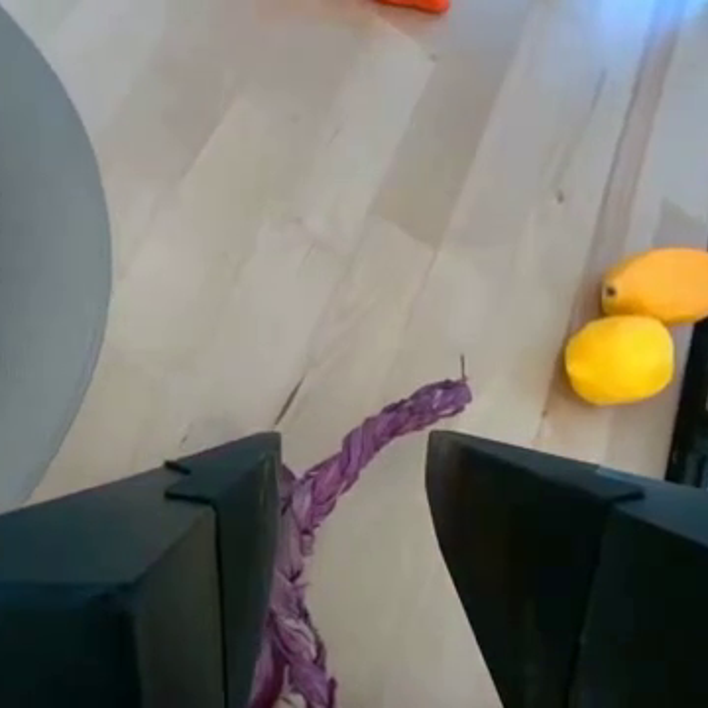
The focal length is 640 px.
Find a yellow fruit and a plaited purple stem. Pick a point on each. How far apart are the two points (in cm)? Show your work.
Yellow fruit: at (622, 353), depth: about 35.0 cm
Plaited purple stem: at (294, 649), depth: about 22.6 cm
Gap across the image: about 21.1 cm
Depth gap = 35.0 - 22.6 = 12.4 cm
Straight-line distance = sqrt(gap across the image^2 + depth gap^2) = sqrt(21.1^2 + 12.4^2) = 24.5 cm
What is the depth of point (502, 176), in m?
0.407
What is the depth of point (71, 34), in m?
0.322
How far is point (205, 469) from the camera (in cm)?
7.9
